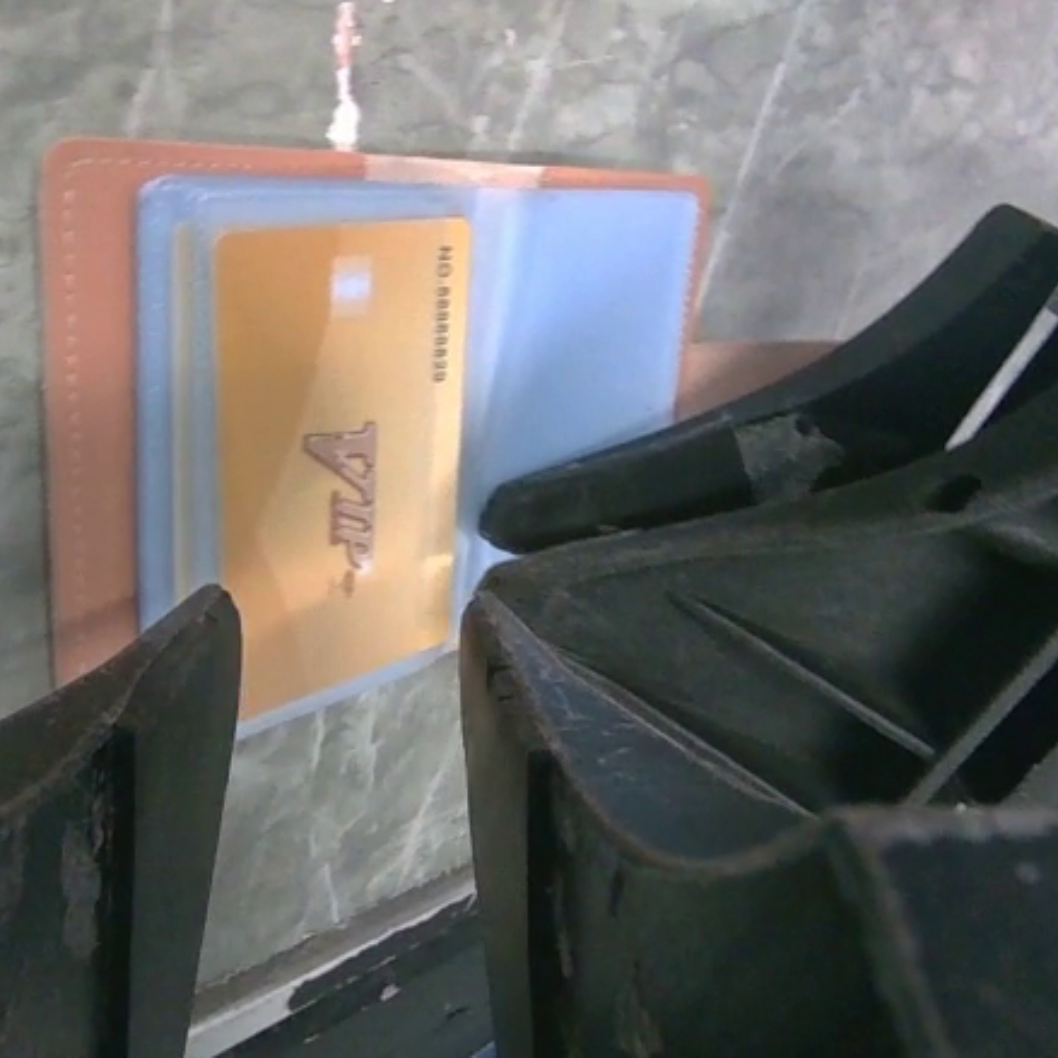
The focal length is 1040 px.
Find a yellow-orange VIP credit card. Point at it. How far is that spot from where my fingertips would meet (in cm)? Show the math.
Where the fingertips would meet: pixel (345, 608), depth ≈ 14.9 cm
Yellow-orange VIP credit card: pixel (336, 297), depth ≈ 17.5 cm
Ahead = object depth - fingertip depth = 17.5 - 14.9 = 2.6 cm
Right of the fingertips ≈ -0.3 cm
Down from the fingertips ≈ -4.9 cm
Distance = √(ahead² + right² + down²) = √(2.6² + (-0.3)² + (-4.9)²) = 5.6 cm
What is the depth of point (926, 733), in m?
0.176
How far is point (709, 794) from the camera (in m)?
0.078
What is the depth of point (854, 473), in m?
0.199
